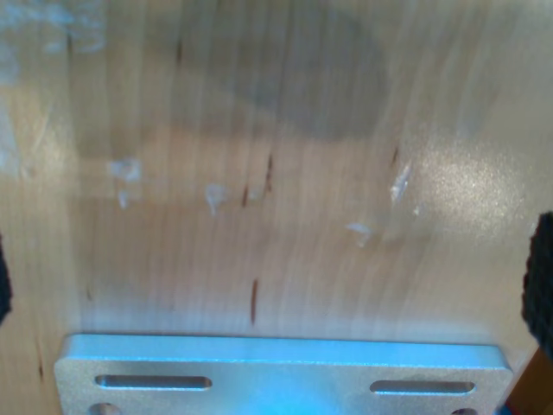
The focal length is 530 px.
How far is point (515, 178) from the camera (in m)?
0.13
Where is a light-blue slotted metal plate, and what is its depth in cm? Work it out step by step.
Pixel: (284, 367)
Endpoints: (55, 374), (511, 374)
Size in pixels = 511 - 55 = 456 px
Actual size ≈ 13.8 cm
Distance = focal length * actual size / size in pixels = 530 * 13.8 / 456 = 16.0 cm
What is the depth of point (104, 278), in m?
0.14
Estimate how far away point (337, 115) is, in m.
0.12
